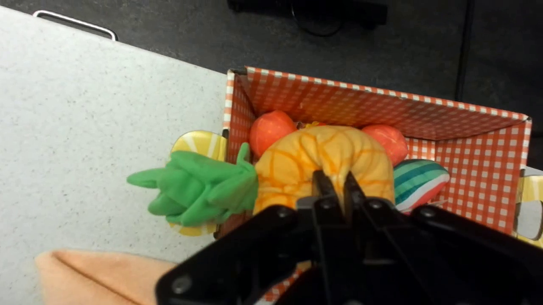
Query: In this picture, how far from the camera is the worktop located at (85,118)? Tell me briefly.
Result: Its depth is about 12.4 in.
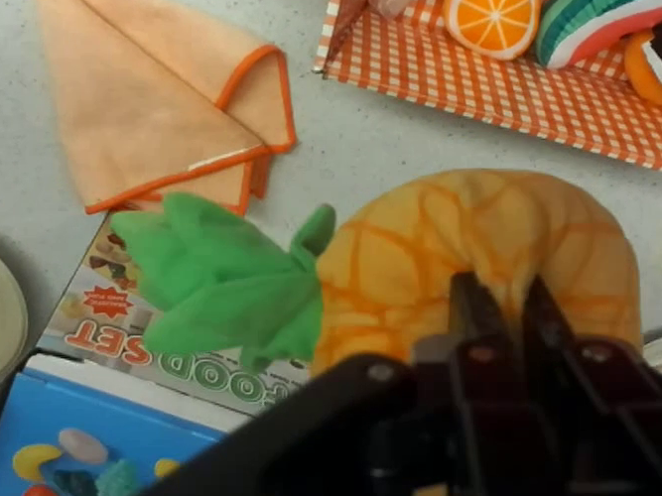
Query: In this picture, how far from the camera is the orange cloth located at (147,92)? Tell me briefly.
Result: Its depth is about 17.5 in.
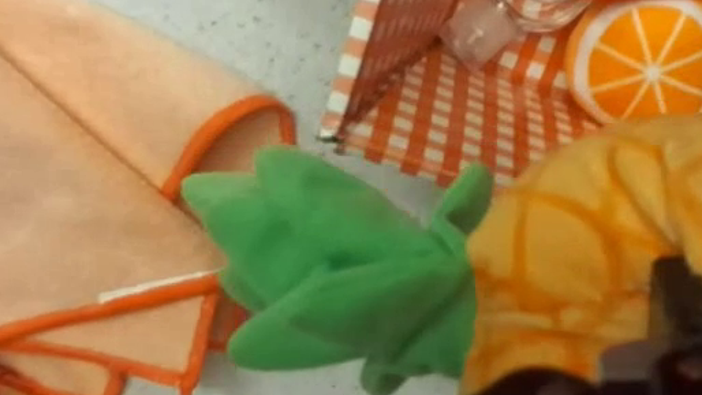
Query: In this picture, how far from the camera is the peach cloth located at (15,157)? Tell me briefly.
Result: Its depth is about 14.4 in.
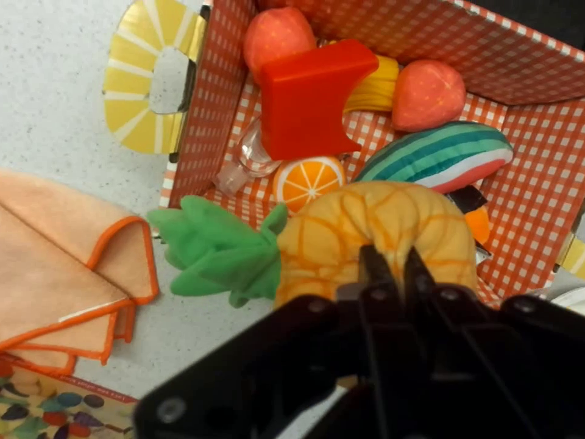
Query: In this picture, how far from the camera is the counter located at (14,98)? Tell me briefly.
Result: Its depth is about 12.6 in.
